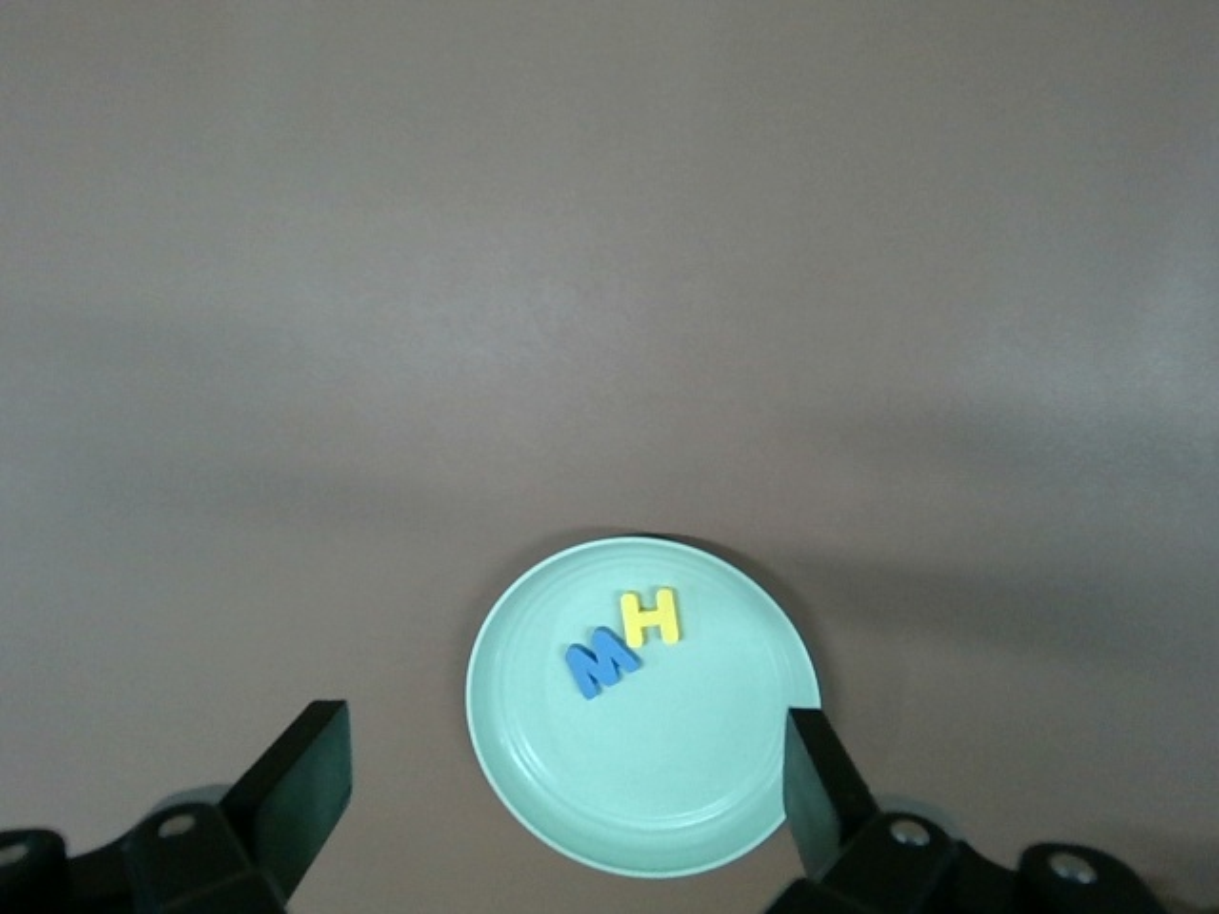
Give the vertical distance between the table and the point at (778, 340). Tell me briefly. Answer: It's 0.000 metres up.
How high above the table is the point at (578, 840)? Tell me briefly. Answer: Its height is 0.019 metres.
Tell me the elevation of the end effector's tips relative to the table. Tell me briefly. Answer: I'd estimate 0.263 metres.
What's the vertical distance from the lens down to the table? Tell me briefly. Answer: It's 0.416 metres up.
